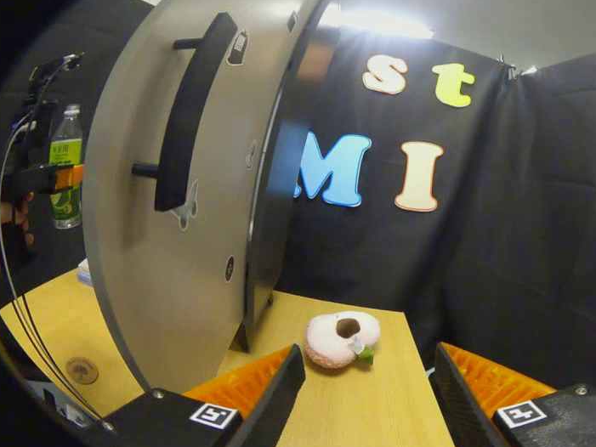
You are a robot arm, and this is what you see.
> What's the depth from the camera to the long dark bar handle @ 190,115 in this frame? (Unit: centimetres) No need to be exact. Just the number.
13
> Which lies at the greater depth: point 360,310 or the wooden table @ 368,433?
point 360,310
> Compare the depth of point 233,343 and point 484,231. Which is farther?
point 484,231
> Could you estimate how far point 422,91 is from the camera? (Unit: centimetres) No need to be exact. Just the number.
87
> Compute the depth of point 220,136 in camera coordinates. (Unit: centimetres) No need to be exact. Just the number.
25
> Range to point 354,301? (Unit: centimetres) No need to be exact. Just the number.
86
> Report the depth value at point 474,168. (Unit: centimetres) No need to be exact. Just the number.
81
